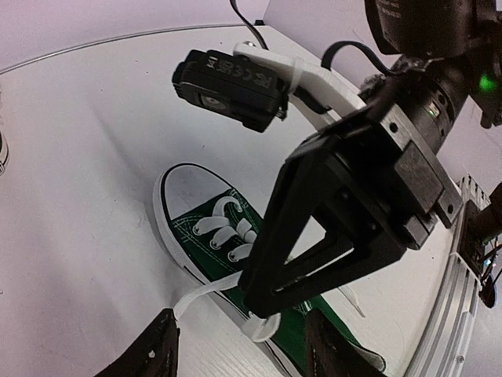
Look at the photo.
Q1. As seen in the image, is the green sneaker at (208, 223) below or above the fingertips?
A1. above

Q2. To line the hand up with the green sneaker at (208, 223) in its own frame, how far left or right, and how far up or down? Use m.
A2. left: 0.03 m, then down: 0.03 m

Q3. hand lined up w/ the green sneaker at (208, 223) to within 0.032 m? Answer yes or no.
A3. no

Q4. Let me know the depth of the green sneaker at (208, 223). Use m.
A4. 0.21 m

